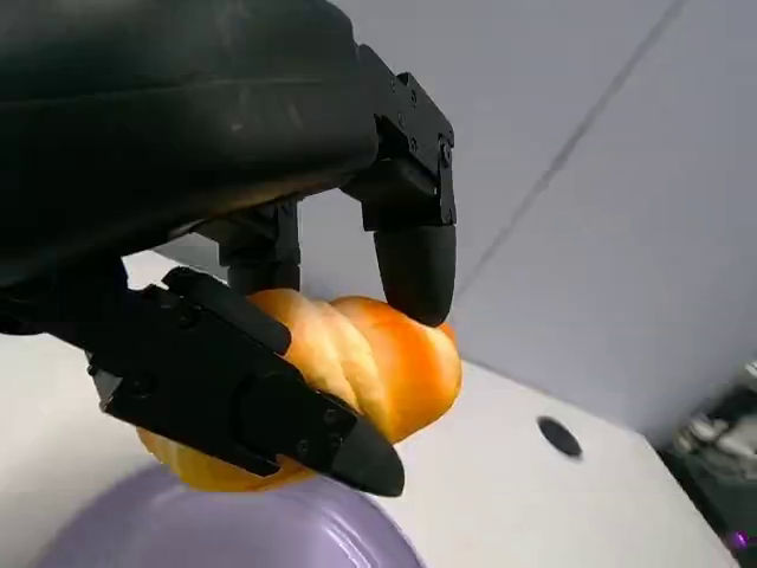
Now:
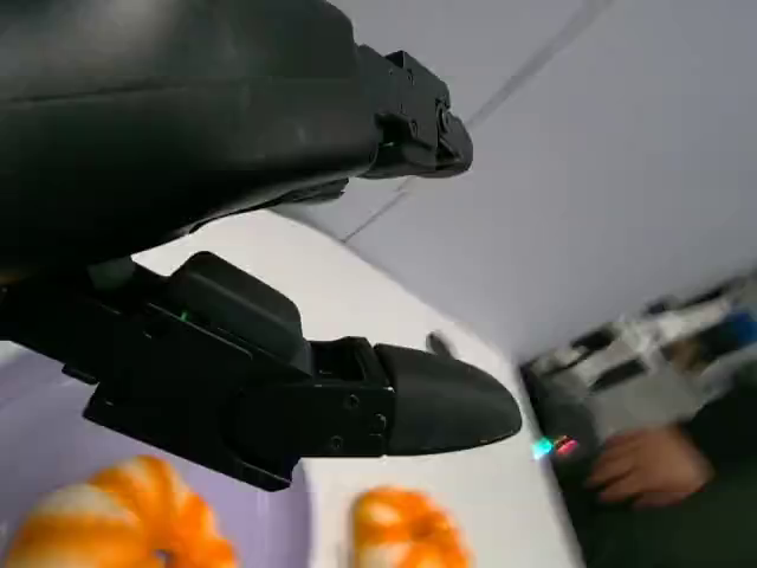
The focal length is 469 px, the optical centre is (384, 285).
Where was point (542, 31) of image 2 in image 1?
[560, 74]
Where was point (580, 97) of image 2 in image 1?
[620, 124]
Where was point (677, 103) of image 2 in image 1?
[728, 100]
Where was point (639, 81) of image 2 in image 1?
[677, 91]
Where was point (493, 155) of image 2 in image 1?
[549, 205]
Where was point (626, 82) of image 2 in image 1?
[663, 96]
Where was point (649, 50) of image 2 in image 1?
[677, 59]
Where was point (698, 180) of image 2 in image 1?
out of view
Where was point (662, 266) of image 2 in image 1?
out of view
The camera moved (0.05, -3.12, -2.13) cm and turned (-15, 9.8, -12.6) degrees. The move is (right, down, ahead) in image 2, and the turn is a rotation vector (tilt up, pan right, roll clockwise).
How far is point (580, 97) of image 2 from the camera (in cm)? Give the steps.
Same point in image 1: (620, 124)
Lens distortion: small
With the camera's turn undone = (620, 124) rotated by (15, -9.8, 12.6) degrees = (591, 43)
Disparity in y = 43 - 97 = -54 px
Pixels from centre = 43 - 285 = -242 px
Depth = (focal length × move down - pixels from centre × move ahead) / disparity = (469 × (-3.12) - (-242) × (-2.13)) / (-54) = (-1463.28 - 515.46) / (-54) = -1978.74 / (-54) = 36.6 cm
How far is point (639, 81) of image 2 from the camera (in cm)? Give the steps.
Same point in image 1: (677, 91)
Lens distortion: small
With the camera's turn undone = (677, 91) rotated by (15, -9.8, 12.6) degrees = (653, 24)
Disparity in y = 24 - 81 = -57 px
Pixels from centre = 24 - 285 = -261 px
Depth = (focal length × move down - pixels from centre × move ahead) / disparity = (469 × (-3.12) - (-261) × (-2.13)) / (-57) = (-1463.28 - 555.93) / (-57) = -2019.21 / (-57) = 35.4 cm
